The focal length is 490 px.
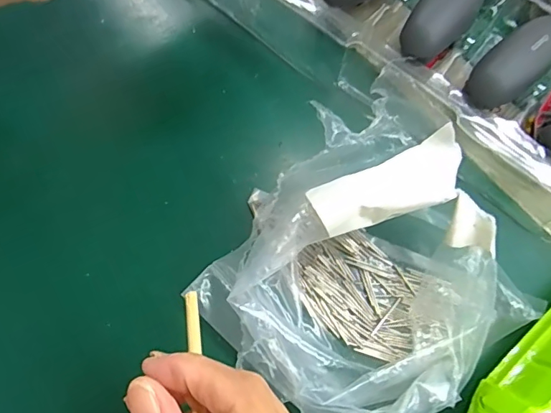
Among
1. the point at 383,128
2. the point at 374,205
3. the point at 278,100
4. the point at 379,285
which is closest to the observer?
the point at 374,205

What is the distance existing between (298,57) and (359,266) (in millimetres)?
122

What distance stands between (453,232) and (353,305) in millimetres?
64

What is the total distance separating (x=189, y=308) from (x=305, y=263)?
6.8 cm

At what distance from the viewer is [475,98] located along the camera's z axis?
0.241m

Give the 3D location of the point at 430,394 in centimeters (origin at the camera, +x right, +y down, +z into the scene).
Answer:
(6.3, 7.6, 20.1)

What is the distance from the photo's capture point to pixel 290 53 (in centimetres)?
27.7

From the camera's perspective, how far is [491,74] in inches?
9.26

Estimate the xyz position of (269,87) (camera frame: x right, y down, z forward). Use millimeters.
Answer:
(-4, -67, 276)

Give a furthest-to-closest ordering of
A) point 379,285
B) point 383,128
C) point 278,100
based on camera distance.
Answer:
point 278,100, point 379,285, point 383,128

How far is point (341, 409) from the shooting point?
20.8 cm

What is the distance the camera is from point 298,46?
0.282 m

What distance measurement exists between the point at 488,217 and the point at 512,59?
8.4 centimetres

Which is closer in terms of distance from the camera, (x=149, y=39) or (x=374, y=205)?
(x=374, y=205)

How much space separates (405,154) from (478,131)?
50 millimetres

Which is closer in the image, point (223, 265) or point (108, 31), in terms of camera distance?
point (223, 265)

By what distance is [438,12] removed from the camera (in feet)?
0.790

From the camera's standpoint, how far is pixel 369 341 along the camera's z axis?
23.7cm

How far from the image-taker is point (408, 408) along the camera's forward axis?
0.203 metres

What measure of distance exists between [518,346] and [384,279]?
0.065m

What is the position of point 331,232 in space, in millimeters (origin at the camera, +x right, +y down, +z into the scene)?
(23, 11, 201)

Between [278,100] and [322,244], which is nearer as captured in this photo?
[322,244]

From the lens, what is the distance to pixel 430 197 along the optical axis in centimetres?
19.9
